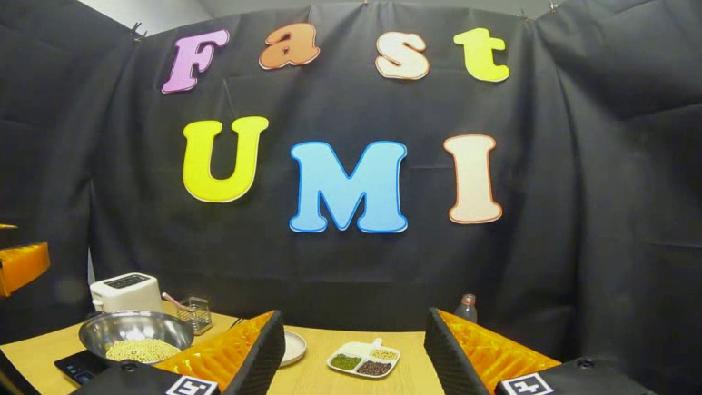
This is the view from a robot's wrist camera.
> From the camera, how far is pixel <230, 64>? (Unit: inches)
36.9 inches.
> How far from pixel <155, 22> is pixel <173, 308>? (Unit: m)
2.300 metres.
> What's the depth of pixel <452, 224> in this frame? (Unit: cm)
82.0 centimetres.
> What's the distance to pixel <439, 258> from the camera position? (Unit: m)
0.818 metres.
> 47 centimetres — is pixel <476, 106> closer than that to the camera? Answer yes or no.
No.
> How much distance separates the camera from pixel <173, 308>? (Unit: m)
0.781 metres.
